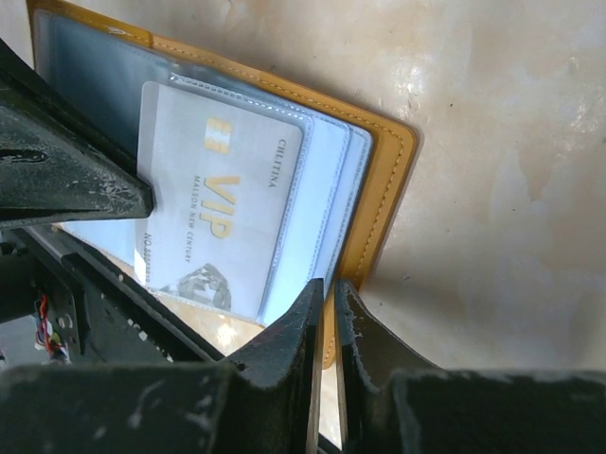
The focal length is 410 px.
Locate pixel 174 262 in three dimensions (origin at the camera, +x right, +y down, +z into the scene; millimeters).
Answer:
(-51, 14, 168)

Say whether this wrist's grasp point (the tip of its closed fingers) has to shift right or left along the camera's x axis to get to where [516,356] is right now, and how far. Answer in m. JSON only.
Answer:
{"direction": "right", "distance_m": 0.052}

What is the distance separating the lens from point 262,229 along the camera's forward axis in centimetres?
15.5

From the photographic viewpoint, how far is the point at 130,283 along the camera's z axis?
33.3 centimetres

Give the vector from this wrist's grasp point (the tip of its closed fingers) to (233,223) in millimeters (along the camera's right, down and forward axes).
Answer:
(-36, -23, 9)

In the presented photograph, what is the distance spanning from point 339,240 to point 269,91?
0.057 meters

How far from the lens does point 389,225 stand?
135 millimetres

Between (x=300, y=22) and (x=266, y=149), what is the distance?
0.152ft

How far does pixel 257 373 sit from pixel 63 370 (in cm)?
3.8

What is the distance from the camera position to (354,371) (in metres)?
0.071

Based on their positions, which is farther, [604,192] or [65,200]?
[65,200]

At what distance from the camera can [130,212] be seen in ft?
0.501

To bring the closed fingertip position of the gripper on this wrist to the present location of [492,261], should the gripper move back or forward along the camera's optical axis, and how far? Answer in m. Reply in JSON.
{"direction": "back", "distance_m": 0.036}

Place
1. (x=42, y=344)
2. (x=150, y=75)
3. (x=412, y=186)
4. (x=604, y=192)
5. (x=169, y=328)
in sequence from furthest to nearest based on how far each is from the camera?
1. (x=42, y=344)
2. (x=169, y=328)
3. (x=150, y=75)
4. (x=412, y=186)
5. (x=604, y=192)

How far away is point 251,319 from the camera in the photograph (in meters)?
0.176

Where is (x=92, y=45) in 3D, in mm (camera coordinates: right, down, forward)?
(-76, -66, 155)

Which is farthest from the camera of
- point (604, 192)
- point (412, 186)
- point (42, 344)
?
point (42, 344)

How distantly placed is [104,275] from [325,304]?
29.6 cm

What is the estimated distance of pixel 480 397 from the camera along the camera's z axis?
0.101ft

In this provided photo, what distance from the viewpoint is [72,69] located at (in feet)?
0.533

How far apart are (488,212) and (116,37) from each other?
0.458ft

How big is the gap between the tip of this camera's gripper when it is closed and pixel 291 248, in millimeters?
20

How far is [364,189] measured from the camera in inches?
5.26

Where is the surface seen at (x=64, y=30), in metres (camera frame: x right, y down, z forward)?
(-0.087, -0.072, 0.157)

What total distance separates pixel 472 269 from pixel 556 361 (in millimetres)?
33

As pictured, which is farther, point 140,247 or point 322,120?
point 140,247

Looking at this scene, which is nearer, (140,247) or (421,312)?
(421,312)
